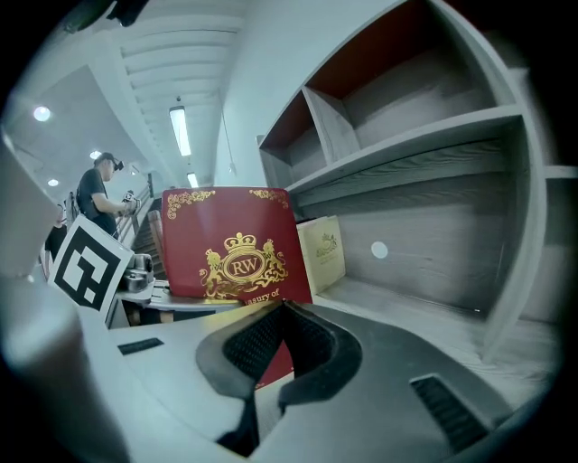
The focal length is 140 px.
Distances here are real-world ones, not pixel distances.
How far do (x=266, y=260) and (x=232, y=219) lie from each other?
68 mm

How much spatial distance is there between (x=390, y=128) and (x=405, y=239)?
10.06 inches

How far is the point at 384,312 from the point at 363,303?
0.060 metres

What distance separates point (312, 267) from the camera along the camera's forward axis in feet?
1.262

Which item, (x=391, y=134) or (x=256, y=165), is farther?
(x=256, y=165)

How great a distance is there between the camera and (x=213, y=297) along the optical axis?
0.132m

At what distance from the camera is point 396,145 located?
139 millimetres

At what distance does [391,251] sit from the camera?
1.009ft

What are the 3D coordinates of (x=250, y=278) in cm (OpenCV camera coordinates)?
(-4.7, 5.6, 15.9)

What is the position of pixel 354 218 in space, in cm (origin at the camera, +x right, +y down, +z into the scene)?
(19.5, -4.1, 38.2)

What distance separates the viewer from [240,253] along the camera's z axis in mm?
159

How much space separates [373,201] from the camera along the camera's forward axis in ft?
1.044

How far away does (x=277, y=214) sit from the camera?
193mm

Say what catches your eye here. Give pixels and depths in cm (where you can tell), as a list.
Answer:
- person (95,195)
- red cover (229,240): 15.6 cm

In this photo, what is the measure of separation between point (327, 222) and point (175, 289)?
0.393 metres

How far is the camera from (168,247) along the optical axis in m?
0.124

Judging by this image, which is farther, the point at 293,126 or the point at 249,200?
the point at 293,126
